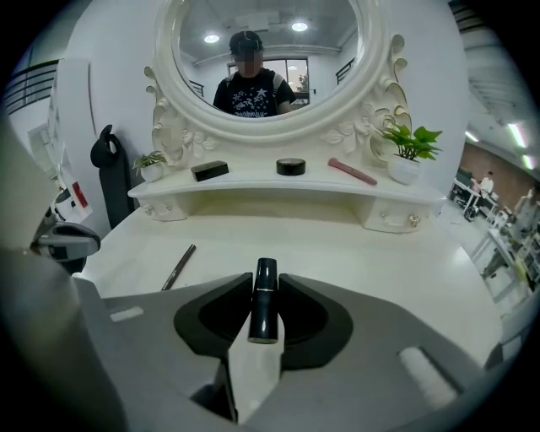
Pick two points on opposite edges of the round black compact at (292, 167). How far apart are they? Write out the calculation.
True span ≈ 4.6 cm
Edges: (276, 167), (305, 167)
Span in pixels = 305 - 276 = 29 px
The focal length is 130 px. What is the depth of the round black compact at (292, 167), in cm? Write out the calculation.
Depth = focal length × true span / span in pixels = 130 × 4.6 / 29 = 20.6 cm
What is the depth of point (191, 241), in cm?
21.5
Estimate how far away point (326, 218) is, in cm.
24.5
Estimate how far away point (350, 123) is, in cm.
19.9
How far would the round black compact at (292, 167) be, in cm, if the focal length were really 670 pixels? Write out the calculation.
Depth = focal length × true span / span in pixels = 670 × 4.6 / 29 = 106.3 cm
